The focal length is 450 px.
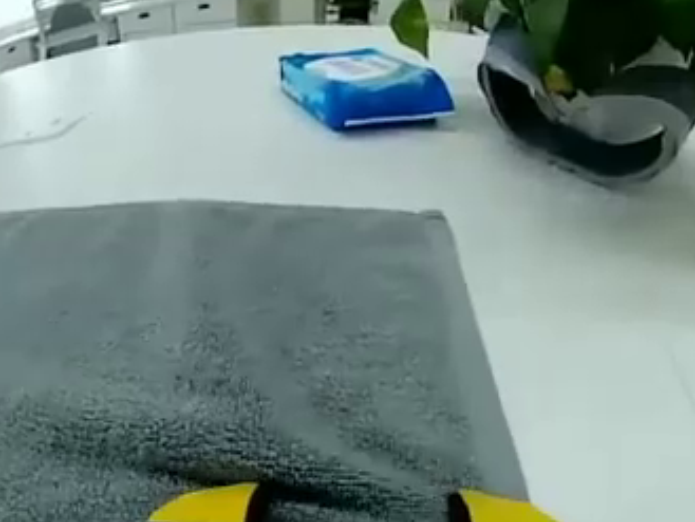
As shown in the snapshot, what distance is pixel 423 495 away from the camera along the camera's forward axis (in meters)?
0.104

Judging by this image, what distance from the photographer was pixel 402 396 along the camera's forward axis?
13.3 centimetres

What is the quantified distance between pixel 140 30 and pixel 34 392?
2.760 metres

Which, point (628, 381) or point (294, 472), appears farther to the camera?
point (628, 381)

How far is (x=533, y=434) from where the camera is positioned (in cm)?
13.2

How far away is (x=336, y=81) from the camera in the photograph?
1.087 feet

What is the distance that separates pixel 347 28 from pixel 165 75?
0.393 metres

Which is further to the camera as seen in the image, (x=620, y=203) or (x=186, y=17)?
(x=186, y=17)

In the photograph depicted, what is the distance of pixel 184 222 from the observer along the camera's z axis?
0.206m

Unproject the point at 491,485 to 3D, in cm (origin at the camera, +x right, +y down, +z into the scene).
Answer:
(4.0, 6.2, 10.9)

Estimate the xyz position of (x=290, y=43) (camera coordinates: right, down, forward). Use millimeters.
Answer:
(-89, -341, 636)

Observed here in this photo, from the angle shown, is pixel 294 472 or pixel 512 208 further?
pixel 512 208

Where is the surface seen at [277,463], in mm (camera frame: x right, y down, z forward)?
(-19, 54, 109)

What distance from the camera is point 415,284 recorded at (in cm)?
17.8

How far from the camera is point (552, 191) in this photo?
26.8 centimetres

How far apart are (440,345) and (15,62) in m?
3.379

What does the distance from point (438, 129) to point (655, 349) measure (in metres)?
0.240

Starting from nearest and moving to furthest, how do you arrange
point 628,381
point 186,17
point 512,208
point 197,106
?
point 628,381
point 512,208
point 197,106
point 186,17

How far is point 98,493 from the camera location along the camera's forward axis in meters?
0.095

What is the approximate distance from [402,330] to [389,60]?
1.058 feet

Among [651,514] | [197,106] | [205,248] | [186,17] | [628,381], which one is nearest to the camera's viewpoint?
[651,514]

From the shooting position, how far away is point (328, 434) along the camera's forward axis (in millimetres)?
119

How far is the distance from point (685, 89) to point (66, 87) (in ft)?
2.364
